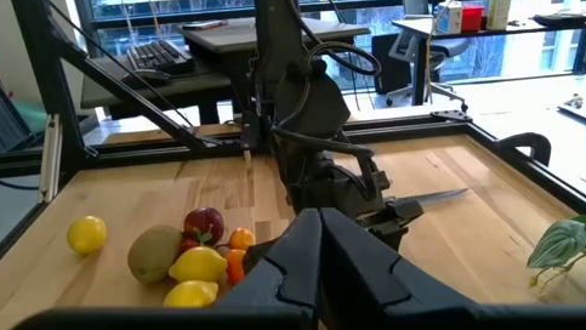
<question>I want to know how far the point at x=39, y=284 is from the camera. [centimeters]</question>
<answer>43.0 cm</answer>
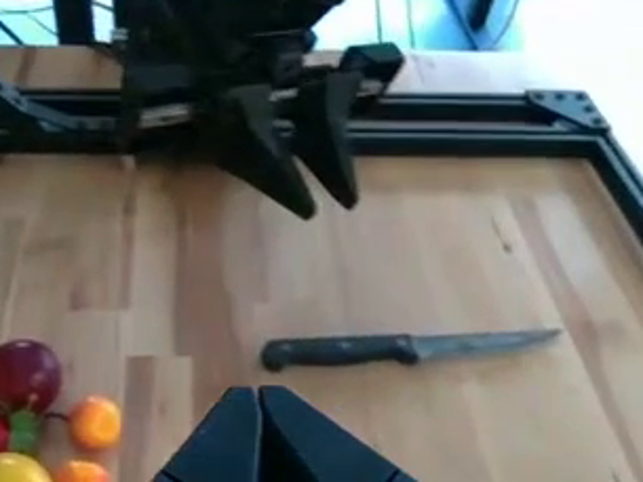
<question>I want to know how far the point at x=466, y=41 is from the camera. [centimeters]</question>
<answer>260.2 cm</answer>
